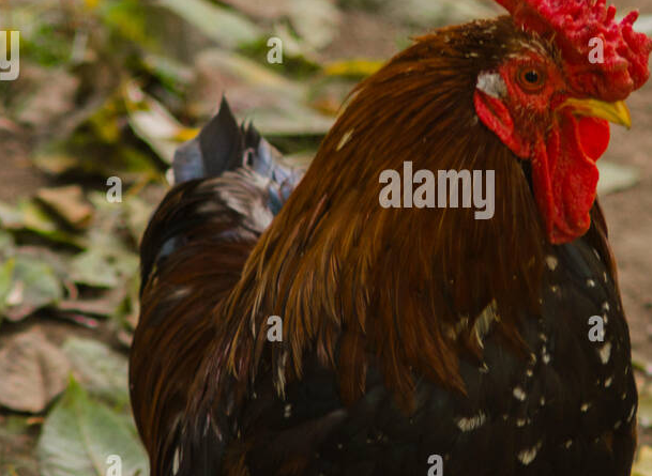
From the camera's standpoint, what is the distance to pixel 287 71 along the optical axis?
5.54 metres

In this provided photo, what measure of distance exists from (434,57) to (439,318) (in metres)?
0.49

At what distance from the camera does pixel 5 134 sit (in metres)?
5.15

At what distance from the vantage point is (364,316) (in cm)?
256

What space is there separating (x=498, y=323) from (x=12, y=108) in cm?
317

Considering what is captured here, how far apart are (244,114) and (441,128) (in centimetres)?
268

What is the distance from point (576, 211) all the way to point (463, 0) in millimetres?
3596

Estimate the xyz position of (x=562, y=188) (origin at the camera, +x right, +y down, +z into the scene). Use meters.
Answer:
(0.45, -0.09, 2.54)

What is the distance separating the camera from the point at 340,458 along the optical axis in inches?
99.9

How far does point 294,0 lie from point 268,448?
3.66 meters

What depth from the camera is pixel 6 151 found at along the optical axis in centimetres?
507

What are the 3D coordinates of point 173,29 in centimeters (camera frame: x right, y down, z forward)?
(-61, -85, 552)

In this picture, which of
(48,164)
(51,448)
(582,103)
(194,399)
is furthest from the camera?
(48,164)

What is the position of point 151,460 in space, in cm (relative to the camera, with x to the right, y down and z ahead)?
(-43, 55, 335)

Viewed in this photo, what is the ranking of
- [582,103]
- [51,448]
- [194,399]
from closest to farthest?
[582,103] → [194,399] → [51,448]

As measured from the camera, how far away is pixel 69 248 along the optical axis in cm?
469

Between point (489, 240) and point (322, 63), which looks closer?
point (489, 240)

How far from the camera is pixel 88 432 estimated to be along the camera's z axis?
3882 millimetres

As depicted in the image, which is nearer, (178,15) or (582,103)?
(582,103)

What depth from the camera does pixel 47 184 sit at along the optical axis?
4947 millimetres

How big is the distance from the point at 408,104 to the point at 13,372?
2.02 m

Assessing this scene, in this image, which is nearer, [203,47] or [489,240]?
[489,240]

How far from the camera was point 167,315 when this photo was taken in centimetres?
335
